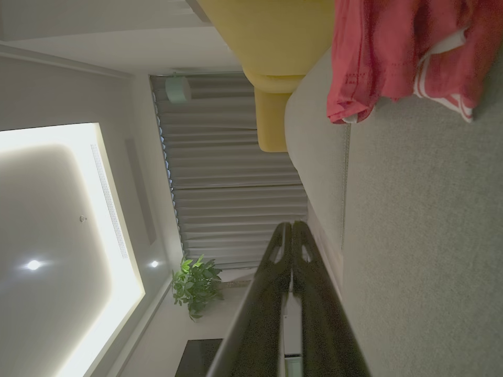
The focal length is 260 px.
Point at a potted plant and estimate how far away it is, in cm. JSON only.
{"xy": [197, 279], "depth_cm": 338.4}
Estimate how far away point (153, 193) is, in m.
3.774
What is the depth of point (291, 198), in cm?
398.0
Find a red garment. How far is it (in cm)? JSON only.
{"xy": [395, 62], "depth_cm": 14.0}
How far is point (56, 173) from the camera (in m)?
2.239
